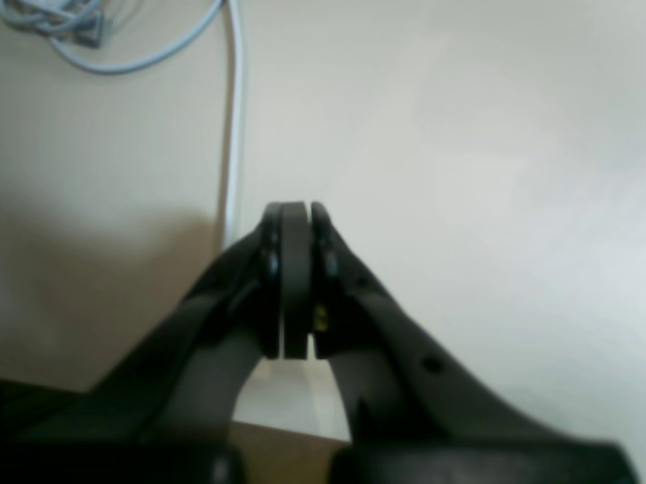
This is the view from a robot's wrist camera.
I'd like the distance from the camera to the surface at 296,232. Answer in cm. 10.2 cm
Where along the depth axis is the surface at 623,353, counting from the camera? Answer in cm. 14.9 cm
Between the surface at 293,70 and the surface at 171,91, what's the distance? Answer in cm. 6.7 cm
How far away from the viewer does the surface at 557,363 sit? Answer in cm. 15.3 cm
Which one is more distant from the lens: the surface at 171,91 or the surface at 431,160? the surface at 171,91
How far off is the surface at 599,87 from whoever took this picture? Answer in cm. 15.0 cm
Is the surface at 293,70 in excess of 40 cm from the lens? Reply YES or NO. NO
